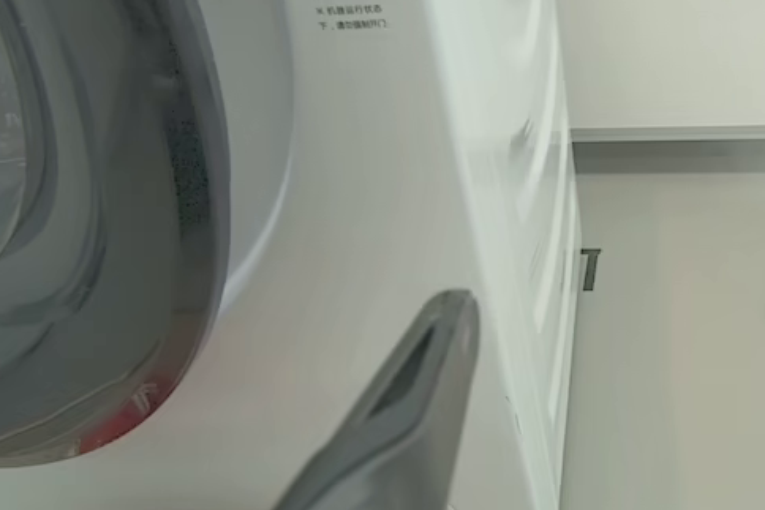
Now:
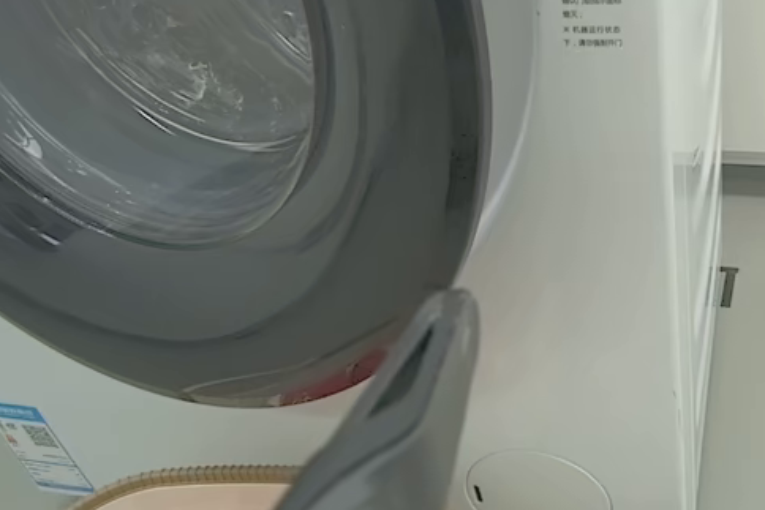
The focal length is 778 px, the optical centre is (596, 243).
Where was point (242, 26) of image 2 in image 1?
out of view
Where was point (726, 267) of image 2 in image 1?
[587, 249]
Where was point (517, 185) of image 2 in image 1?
[295, 190]
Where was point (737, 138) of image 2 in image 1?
[587, 115]
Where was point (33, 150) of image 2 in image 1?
out of view
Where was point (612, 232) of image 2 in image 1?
[410, 234]
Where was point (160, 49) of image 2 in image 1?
out of view
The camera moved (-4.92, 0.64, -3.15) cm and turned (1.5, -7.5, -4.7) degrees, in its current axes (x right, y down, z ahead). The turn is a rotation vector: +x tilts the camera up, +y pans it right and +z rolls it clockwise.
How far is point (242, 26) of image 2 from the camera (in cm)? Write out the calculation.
Same point in image 1: out of view, so can't triangulate
Depth ≈ 43.7 cm
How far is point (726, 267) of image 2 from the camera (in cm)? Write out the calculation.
Same point in image 1: (587, 249)
Lens distortion: small
Without the rotation = (587, 249) rotated by (-1.5, 7.5, 4.7) degrees = (688, 273)
Disparity in x = 688 - 726 = -38 px
Pixels from centre = 688 - 596 = 92 px
Depth = (focal length · move right - pixels from centre · move ahead) / disparity = (778 · (-4.92) - 92 · (-3.15)) / (-38) = (-3827.76 - (-289.8)) / (-38) = -3537.96 / (-38) = 93.1 cm
